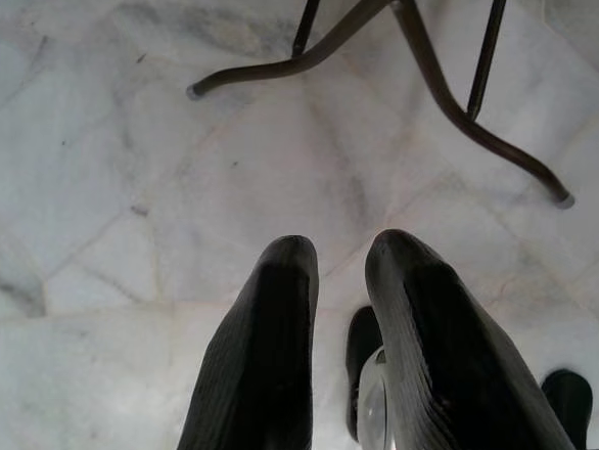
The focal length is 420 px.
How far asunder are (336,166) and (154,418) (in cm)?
48.6

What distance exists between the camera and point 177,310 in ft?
2.198

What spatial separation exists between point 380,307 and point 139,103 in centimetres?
74.1

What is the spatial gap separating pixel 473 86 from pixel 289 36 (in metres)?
0.331

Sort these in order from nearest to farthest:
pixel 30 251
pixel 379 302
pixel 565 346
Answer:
pixel 379 302, pixel 565 346, pixel 30 251

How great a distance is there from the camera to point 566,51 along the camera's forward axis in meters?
0.680

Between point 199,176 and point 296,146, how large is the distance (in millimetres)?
168

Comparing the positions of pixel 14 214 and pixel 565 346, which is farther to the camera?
pixel 14 214

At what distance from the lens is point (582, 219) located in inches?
25.01

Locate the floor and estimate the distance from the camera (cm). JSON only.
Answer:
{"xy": [137, 177], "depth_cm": 70.7}

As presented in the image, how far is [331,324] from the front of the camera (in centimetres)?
64.7

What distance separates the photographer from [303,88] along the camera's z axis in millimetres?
699

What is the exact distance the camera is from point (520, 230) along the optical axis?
2.107 feet

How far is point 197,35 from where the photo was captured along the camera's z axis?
0.739 metres

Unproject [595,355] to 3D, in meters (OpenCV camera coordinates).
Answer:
(0.442, 0.195, 0.608)

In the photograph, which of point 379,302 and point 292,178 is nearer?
point 379,302

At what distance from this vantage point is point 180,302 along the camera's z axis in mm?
671

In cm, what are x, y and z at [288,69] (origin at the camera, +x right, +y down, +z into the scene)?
(-1.4, -21.0, 55.8)
